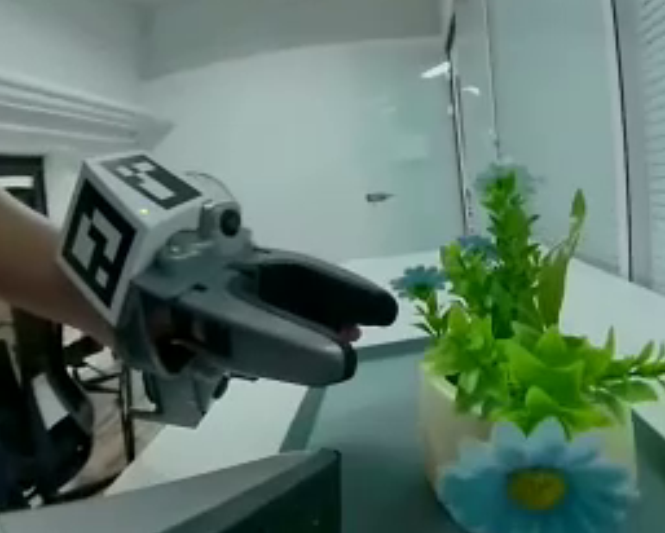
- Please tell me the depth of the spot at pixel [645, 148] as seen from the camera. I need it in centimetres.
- ~47.2 cm.
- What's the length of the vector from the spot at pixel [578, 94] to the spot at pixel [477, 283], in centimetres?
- ~76.1 cm.
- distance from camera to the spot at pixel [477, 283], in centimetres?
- ~17.7 cm.
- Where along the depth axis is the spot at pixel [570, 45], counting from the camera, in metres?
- ~0.677 m.
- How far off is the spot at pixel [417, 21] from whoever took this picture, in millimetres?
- ~3383 mm.
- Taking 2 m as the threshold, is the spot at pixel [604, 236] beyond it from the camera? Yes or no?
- No.
